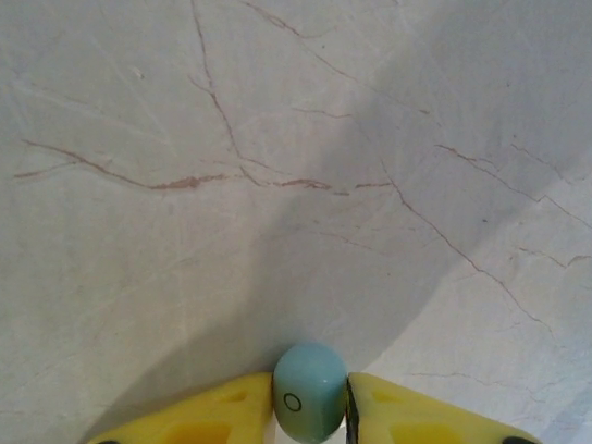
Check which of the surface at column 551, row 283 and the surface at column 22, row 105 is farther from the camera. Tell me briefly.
I think the surface at column 551, row 283.

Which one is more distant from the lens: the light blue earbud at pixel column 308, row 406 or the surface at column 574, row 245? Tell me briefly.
The surface at column 574, row 245 is farther.

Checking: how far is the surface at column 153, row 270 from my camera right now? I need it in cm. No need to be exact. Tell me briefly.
The depth is 7 cm.

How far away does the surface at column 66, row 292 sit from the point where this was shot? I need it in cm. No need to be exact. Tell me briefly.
Roughly 7 cm from the viewpoint.

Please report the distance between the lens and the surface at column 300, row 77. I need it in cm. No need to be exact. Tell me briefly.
The surface at column 300, row 77 sits about 8 cm away.

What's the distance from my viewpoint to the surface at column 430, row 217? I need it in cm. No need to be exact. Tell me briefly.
Depth: 10 cm.

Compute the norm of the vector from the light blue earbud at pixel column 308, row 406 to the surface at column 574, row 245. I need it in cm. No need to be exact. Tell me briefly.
Straight line: 11 cm.

